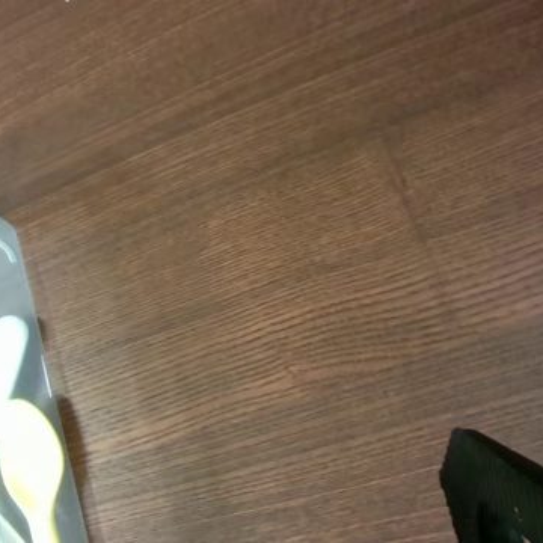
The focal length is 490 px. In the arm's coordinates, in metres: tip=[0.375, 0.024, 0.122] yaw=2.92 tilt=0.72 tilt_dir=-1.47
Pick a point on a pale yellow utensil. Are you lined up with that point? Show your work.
Pale yellow utensil: pixel (26, 442)
Going straight down, the gripper lands at: (285, 417)
Offset right in the picture ≈ -0.123 m
Offset up in the picture ≈ -0.013 m
Picture right, in the arm's axes = (cos(yaw), sin(yaw)) = (cos(2.92), sin(2.92)) = (-0.976, 0.220)
Picture up, in the arm's axes = (-sin(yaw), cos(yaw)) = (-0.220, -0.976)
Move = offset right × picture right + offset up × picture up = -0.123 × (-0.976, 0.220) + (-0.013) × (-0.220, -0.976) = (0.123, -0.014) m
New position = tip + move = (0.375, 0.024) + (0.123, -0.014) = (0.498, 0.010) m
Length of the move = √(0.123² + (-0.014)²) = 0.124 m
Lined up (within 0.02 m)? 0.124 ≥ 0.02, so no
